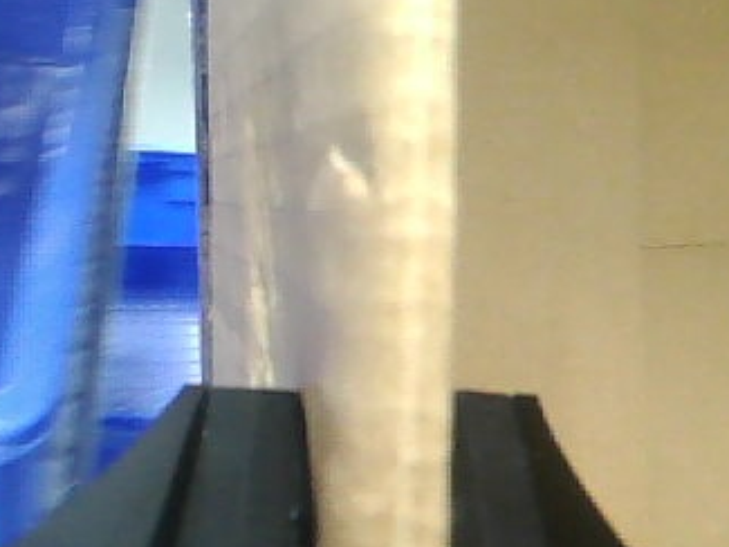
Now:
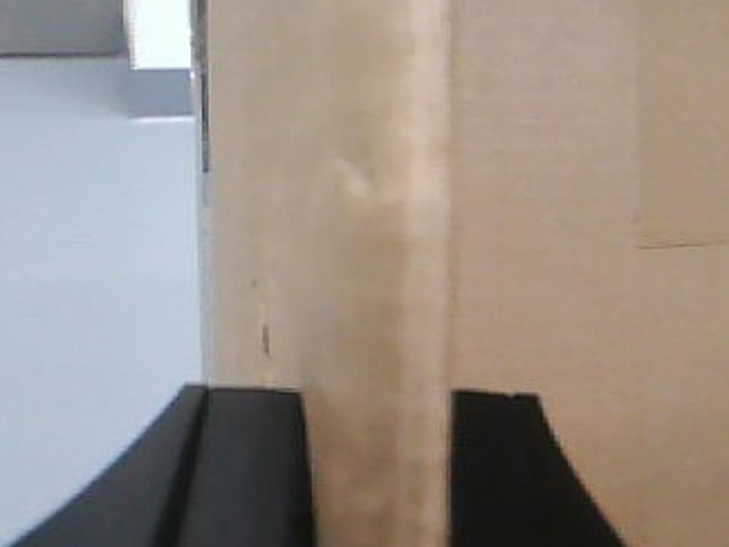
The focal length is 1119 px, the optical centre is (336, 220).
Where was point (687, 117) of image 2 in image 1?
[684, 120]
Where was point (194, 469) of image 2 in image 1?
on the gripper
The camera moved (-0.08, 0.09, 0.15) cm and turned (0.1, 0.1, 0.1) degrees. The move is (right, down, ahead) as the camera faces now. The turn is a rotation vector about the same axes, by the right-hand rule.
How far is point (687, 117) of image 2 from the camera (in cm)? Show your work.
In image 1: (684, 120)
Lens distortion: small
Without the rotation = (684, 120) rotated by (-0.1, -0.1, -0.1) degrees = (682, 121)
Shift in x = 682 − 687 = -5 px, too small to triangulate
Depth ≈ 35.8 cm
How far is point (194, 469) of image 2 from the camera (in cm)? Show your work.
In image 1: it moves with the camera, so can't triangulate
Depth ≈ 9.8 cm
